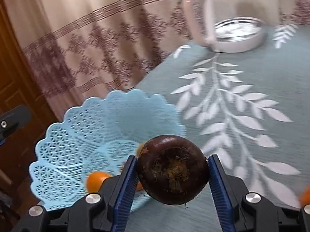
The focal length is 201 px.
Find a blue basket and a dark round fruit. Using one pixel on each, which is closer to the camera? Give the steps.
Blue basket: pixel (84, 151), depth ≈ 29.4 cm
Dark round fruit: pixel (172, 169), depth ≈ 10.7 cm
Depths: 10.7 < 29.4
Closer: dark round fruit
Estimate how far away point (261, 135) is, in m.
0.243
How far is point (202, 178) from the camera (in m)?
0.110
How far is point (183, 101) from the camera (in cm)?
34.1
